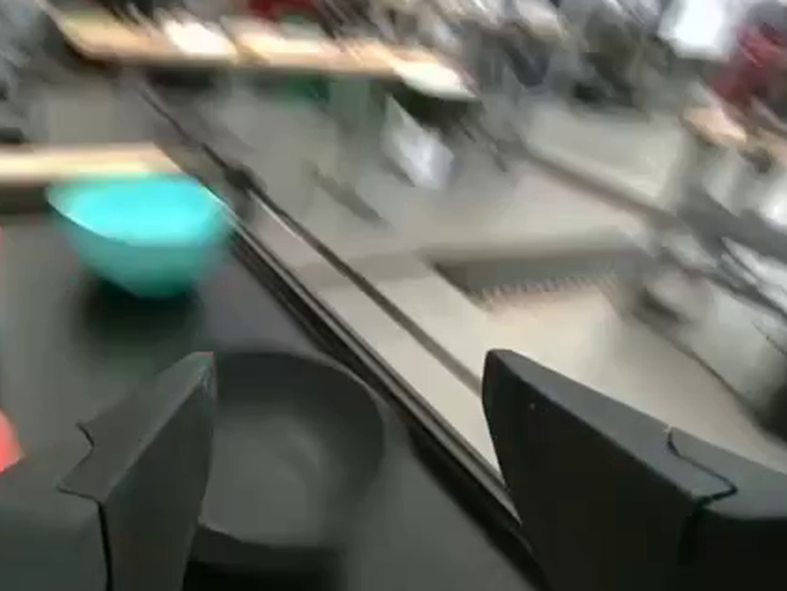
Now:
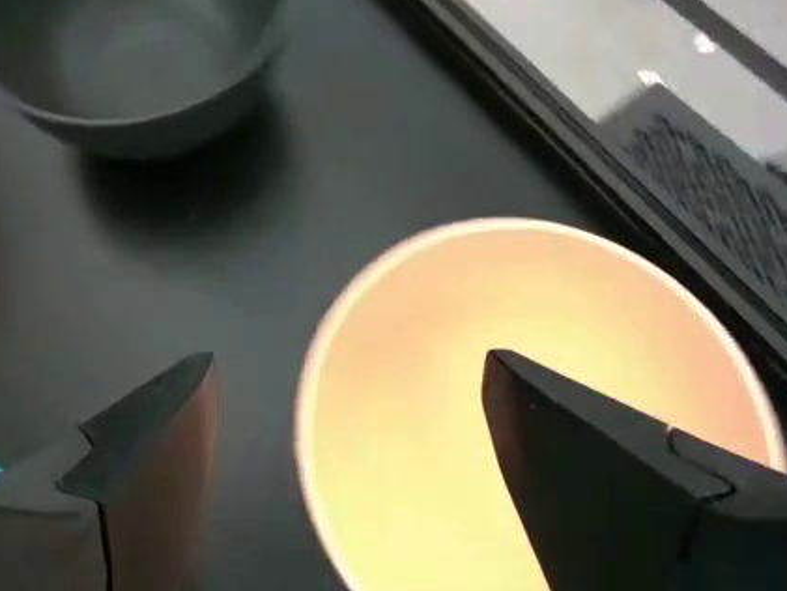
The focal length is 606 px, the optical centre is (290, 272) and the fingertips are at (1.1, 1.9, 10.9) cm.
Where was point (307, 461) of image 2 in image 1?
out of view
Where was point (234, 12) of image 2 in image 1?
[333, 461]
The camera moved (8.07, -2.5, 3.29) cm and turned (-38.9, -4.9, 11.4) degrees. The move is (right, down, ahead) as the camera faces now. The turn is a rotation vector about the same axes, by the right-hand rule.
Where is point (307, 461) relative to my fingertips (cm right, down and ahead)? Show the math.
Same point in image 1: out of view, so can't triangulate
Estimated depth ≈ 18.3 cm
Right of the camera = (x − centre x) × depth / focal length = (307 − 290) × 18.3 / 606 = 0.5 cm
Down from the camera = (y − centre y) × depth / focal length = (461 − 272) × 18.3 / 606 = 5.7 cm
From the fingertips = (right, down, depth) − fingertips = (0.5, 5.7, 18.3) − (1.1, 1.9, 10.9) = (-0.6, 3.8, 7.4) cm
Would closing now pinch that exact spot? no
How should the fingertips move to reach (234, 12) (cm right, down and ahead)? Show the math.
Same point in image 1: (333, 461)
Lens distortion: small
Corrected for the turn = (333, 461) rotated by (38.9, 4.9, -11.4) degrees = (384, 16)
Parallax in x = 384 − 234 = 150 px
Pixels from centre = 384 − 290 = 94 px
Depth = (focal length × move right − pixels from centre × move ahead) / parallax = (606 × 8.07 − 94 × 3.29) / 150 = (4890.42 − 309.26) / 150 = 4581.16 / 150 = 30.5 cm
Right of the camera = (x − centre x) × depth / focal length = (234 − 290) × 30.5 / 606 = -2.8 cm
Down from the camera = (y − centre y) × depth / focal length = (12 − 272) × 30.5 / 606 = -13.1 cm
From the fingertips = (right, down, depth) − fingertips = (-2.8, -13.1, 30.5) − (1.1, 1.9, 10.9) = (-3.9, -15.0, 19.6) cm
Would closing now pinch that exact spot? no
